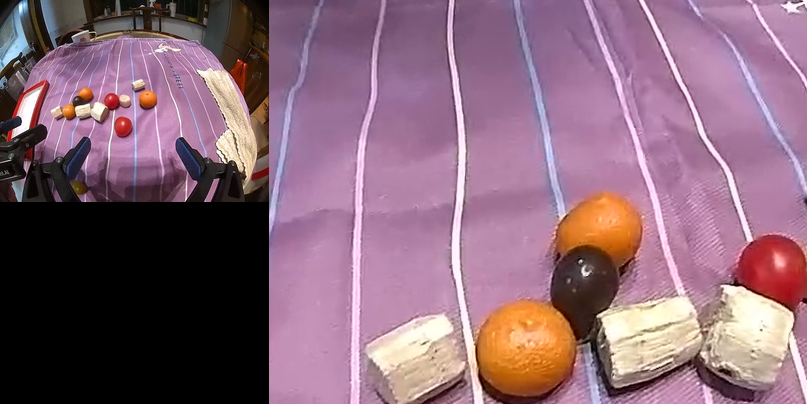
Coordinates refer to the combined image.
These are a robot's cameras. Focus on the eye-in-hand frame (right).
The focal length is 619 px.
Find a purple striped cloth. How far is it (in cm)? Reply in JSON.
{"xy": [430, 98], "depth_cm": 30.4}
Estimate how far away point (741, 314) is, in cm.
20.9
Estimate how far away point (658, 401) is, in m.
0.221
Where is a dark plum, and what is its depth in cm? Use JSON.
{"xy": [586, 286], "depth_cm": 21.4}
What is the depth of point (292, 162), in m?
0.276
